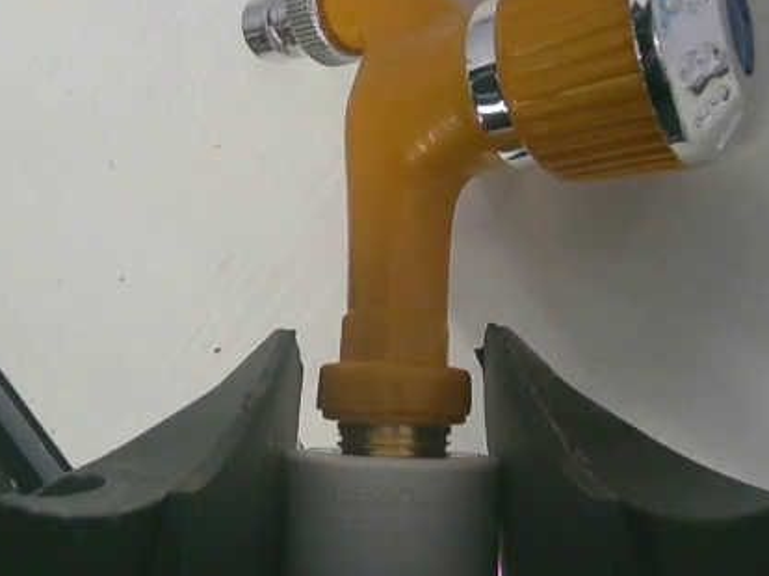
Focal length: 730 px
Prompt: What is the fingertip distance to the silver fitting near (690, 12), in meters? A rough figure will do. Tell me briefly.
Response: About 0.08 metres from the silver fitting near (690, 12).

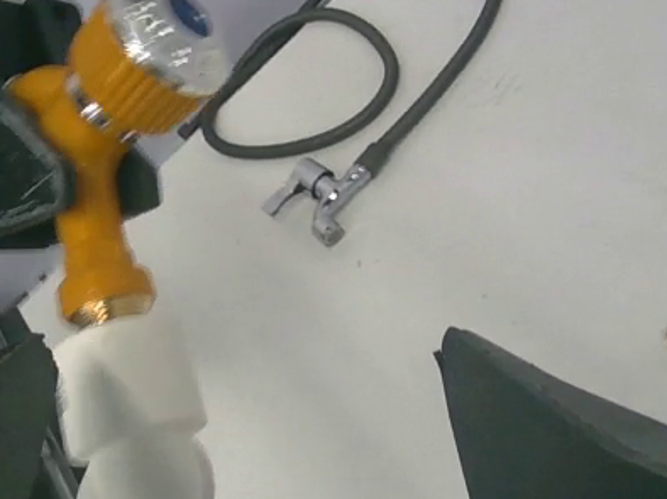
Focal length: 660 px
Prompt: What is the fingertip distance to the silver fitting near (310, 180), in meters? A rough figure will do. Tell me briefly.
Response: About 0.45 metres from the silver fitting near (310, 180).

